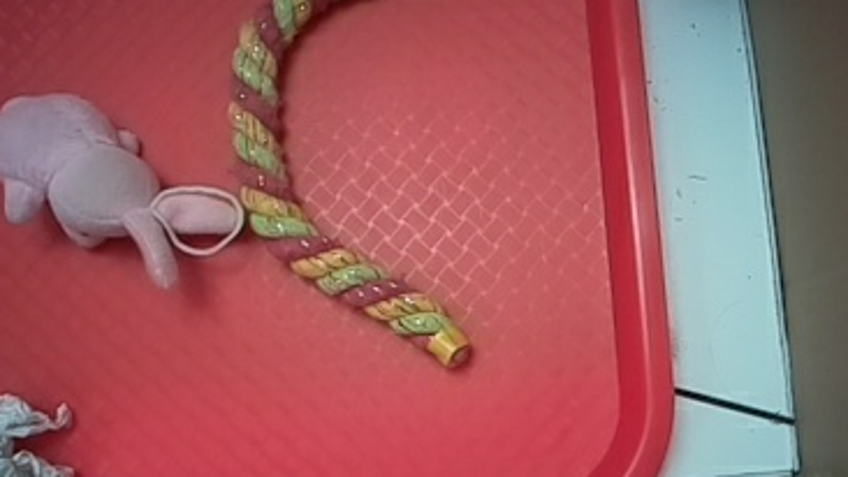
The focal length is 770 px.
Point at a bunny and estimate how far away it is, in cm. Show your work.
Pixel: (75, 174)
Opposite edges: (65, 233), (131, 132)
Span in pixels = √((131 - 65)² + (233 - 132)²) = 121 px
Physical span ≈ 4.6 cm
Distance = focal length × physical span / span in pixels = 770 × 4.6 / 121 = 29.3 cm
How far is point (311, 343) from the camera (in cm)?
28.9
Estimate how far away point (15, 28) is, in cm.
29.8
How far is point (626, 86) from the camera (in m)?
0.287
